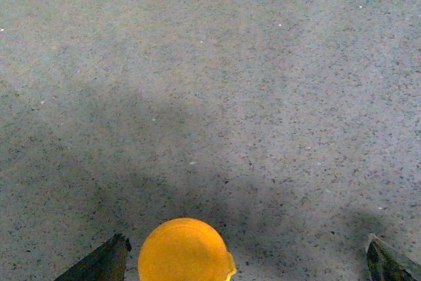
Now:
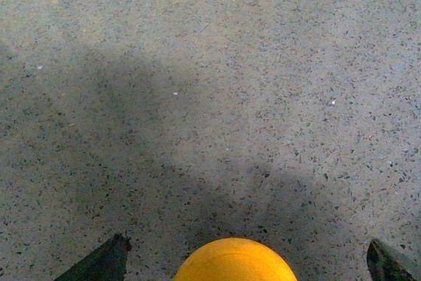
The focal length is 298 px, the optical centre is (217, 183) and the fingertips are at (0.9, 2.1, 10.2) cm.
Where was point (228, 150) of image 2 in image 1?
[196, 163]
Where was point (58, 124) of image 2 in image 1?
[58, 148]
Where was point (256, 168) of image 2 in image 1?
[218, 177]
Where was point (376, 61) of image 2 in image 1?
[315, 88]
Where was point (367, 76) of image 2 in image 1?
[307, 100]
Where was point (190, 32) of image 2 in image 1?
[165, 69]
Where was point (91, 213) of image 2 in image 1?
[86, 217]
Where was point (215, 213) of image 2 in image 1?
[185, 213]
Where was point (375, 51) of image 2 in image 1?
[314, 80]
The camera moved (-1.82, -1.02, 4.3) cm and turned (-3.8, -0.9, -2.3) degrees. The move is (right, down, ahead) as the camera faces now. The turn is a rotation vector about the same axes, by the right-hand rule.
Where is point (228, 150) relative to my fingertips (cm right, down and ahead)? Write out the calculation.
In image 1: (196, 163)
Lens distortion: small
Without the rotation = (196, 163) rotated by (3.8, 0.9, 2.3) degrees = (202, 142)
Disparity in x = 202 - 228 = -26 px
Pixels from centre = 202 - 217 = -15 px
Depth = (focal length · move right - pixels from centre · move ahead) / disparity = (298 · (-1.82) - (-15) · 4.3) / (-26) = (-542.36 - (-64.5)) / (-26) = -477.86 / (-26) = 18.4 cm
Right of the camera = (x - centre x) · depth / focal length = (228 - 217) · 18.4 / 298 = 0.7 cm
Down from the camera = (y - centre y) · depth / focal length = (150 - 183) · 18.4 / 298 = -2.0 cm
Offset = (right, down, depth) - fingertips = (0.7, -2.0, 18.4) - (0.9, 2.1, 10.2) = (-0.2, -4.1, 8.2) cm
If I closed now, would that point be between the fingertips? no
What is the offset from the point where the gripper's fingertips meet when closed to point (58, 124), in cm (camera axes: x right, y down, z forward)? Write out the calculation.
In image 1: (58, 148)
Lens distortion: small
Without the rotation = (58, 148) rotated by (3.8, 0.9, 2.3) degrees = (64, 122)
Disparity in x = 64 - 58 = 6 px, too small to triangulate
Depth by eye ≈ 19.6 cm
Right of the camera = (x - centre x) · depth / focal length = (58 - 217) · 19.6 / 298 = -10.5 cm
Down from the camera = (y - centre y) · depth / focal length = (124 - 183) · 19.6 / 298 = -3.9 cm
Offset = (right, down, depth) - fingertips = (-10.5, -3.9, 19.6) - (0.9, 2.1, 10.2) = (-11.4, -6.0, 9.4) cm
If I closed now, would that point be between the fingertips? no
